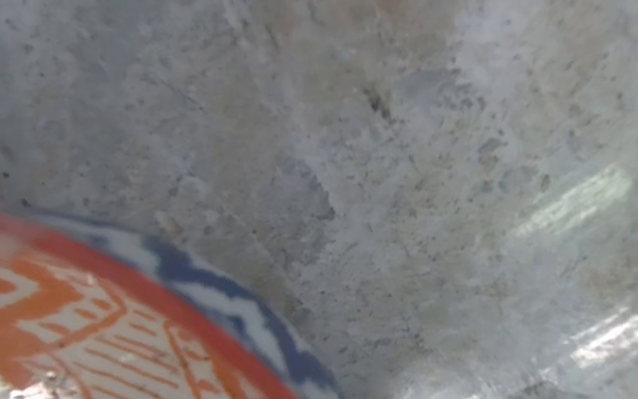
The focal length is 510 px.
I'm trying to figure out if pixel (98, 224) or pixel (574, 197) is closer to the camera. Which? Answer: pixel (574, 197)
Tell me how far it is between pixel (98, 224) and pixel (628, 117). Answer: 108 mm
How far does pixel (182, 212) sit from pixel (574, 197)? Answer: 80 mm
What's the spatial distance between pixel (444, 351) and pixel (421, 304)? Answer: 12 mm
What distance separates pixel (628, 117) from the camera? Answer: 90 mm
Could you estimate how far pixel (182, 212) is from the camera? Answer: 113 mm
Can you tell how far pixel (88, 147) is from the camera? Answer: 115 mm
